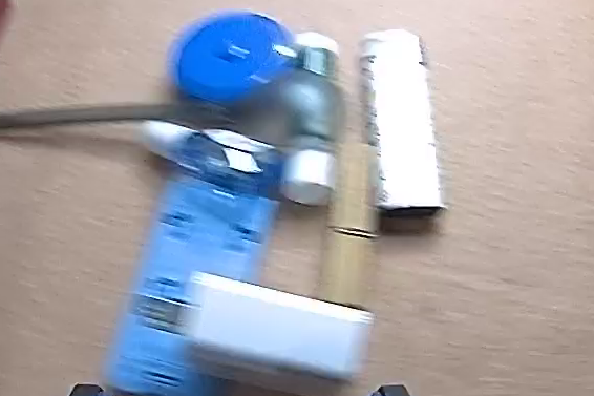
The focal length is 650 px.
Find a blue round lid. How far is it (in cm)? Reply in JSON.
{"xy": [228, 51], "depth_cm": 25.2}
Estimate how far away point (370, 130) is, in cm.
23.3
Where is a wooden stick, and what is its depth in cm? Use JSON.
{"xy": [348, 240], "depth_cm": 20.7}
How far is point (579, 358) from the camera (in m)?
0.186
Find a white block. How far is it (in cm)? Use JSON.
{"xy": [274, 339], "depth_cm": 17.0}
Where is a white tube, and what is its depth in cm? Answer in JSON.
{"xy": [398, 119], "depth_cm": 22.9}
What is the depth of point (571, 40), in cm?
24.5
